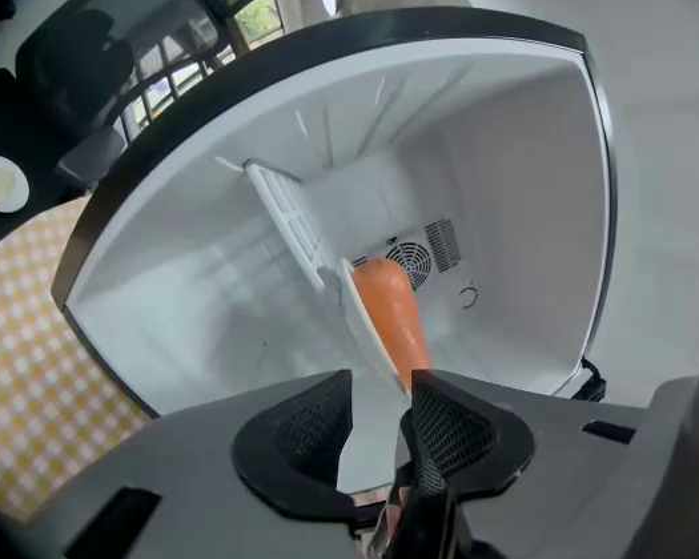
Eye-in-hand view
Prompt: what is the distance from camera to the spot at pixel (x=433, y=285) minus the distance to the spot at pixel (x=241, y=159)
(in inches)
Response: 9.4

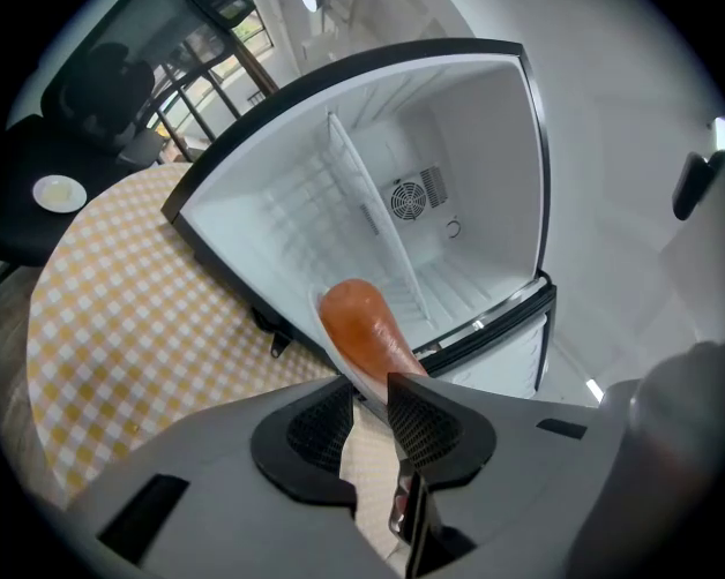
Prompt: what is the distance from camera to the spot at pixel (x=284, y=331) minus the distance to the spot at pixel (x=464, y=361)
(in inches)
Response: -1.6

